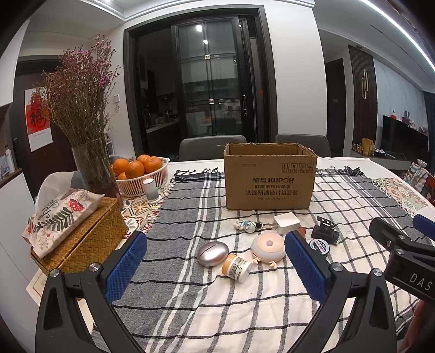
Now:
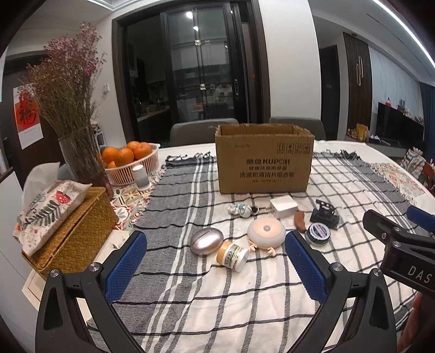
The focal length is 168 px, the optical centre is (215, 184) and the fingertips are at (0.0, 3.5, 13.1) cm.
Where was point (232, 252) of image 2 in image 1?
[237, 264]
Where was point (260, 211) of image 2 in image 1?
[264, 227]
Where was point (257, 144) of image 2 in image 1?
[263, 163]
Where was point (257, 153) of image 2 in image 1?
[262, 172]
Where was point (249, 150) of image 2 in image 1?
[255, 169]
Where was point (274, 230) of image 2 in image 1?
[276, 245]
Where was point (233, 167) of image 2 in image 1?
[240, 185]
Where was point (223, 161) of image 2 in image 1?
[230, 179]
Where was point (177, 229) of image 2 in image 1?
[185, 241]
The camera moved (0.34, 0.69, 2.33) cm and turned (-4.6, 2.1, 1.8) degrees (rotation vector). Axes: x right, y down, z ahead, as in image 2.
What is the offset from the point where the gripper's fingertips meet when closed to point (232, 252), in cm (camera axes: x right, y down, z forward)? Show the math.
Same point in image 1: (237, 264)
Lens distortion: small
With the camera's turn undone = (237, 264) rotated by (4.6, -2.1, -1.8) degrees = (232, 247)
Parallax in y = 247 − 252 = -5 px, too small to triangulate
Depth ≈ 23.6 cm
Right of the camera ≈ 2.6 cm
Down from the camera ≈ 10.2 cm
Offset = (right, down, depth) − fingertips = (2.6, 10.2, 23.6) − (0.0, 3.5, 13.1) = (2.6, 6.7, 10.5) cm
Would closing now pinch that exact spot? no
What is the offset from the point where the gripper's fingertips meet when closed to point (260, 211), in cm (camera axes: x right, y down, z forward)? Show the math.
Same point in image 1: (264, 227)
Lens distortion: small
With the camera's turn undone = (264, 227) rotated by (4.6, -2.1, -1.8) degrees = (258, 211)
Parallax in x = 258 − 260 = -2 px, too small to triangulate
Depth ≈ 36.2 cm
Right of the camera ≈ 10.0 cm
Down from the camera ≈ 6.1 cm
Offset = (right, down, depth) − fingertips = (10.0, 6.1, 36.2) − (0.0, 3.5, 13.1) = (10.0, 2.6, 23.1) cm
Would closing now pinch that exact spot? no
